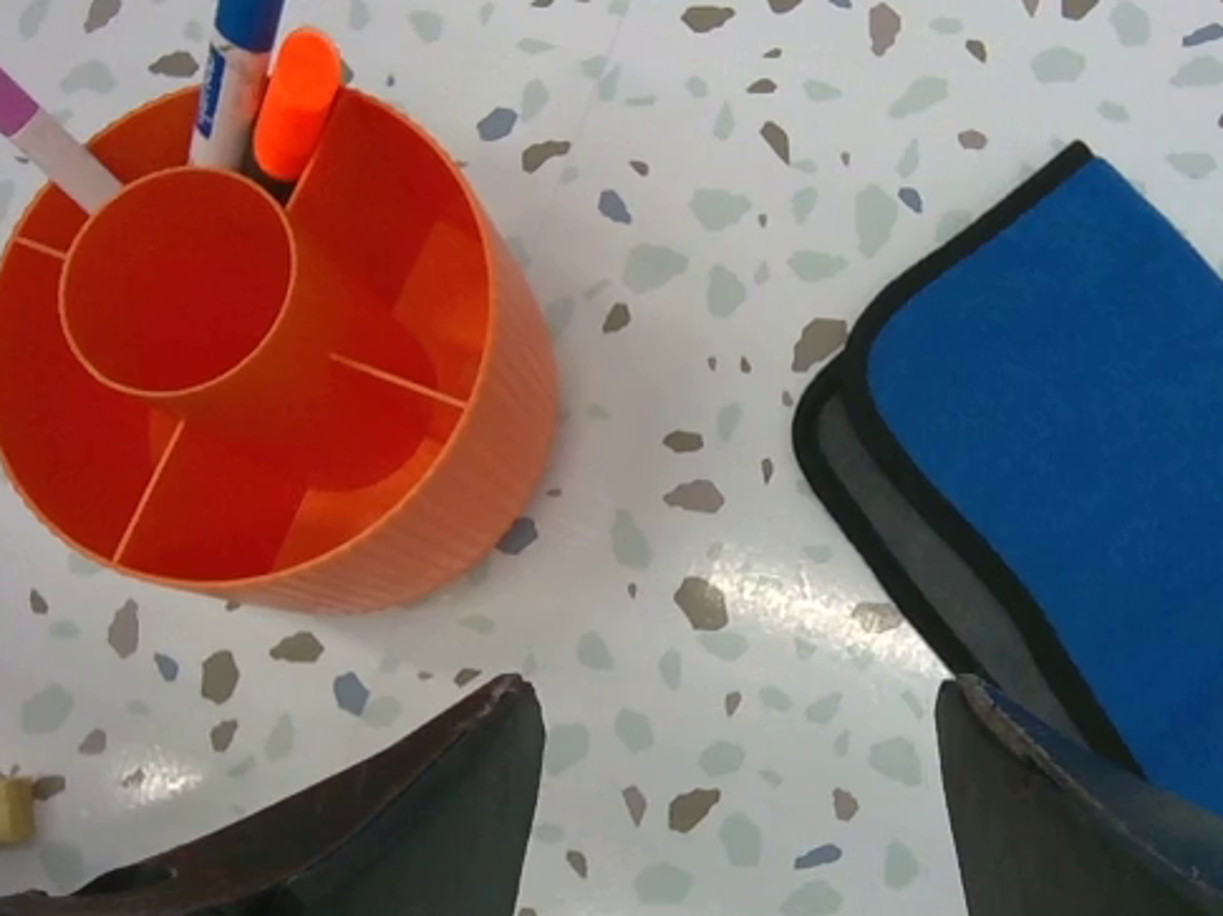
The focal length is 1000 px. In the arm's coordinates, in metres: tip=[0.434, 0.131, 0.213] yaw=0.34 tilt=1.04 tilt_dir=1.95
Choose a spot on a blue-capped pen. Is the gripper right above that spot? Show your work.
Blue-capped pen: pixel (243, 34)
Going straight down, the gripper lands at: (775, 722)
Error right in the picture ≈ -0.135 m
Error up in the picture ≈ 0.175 m
Picture right, in the arm's axes = (cos(yaw), sin(yaw)) = (cos(0.34), sin(0.34)) = (0.943, 0.333)
Picture up, in the arm's axes = (-sin(yaw), cos(yaw)) = (-0.333, 0.943)
Move = error right × picture right + error up × picture up = -0.135 × (0.943, 0.333) + 0.175 × (-0.333, 0.943) = (-0.186, 0.120) m
New position = tip + move = (0.434, 0.131) + (-0.186, 0.120) = (0.248, 0.251) m
Length of the move = √((-0.186)² + 0.120²) = 0.221 m
Lined up (within 0.02 m)? 0.221 ≥ 0.02, so no
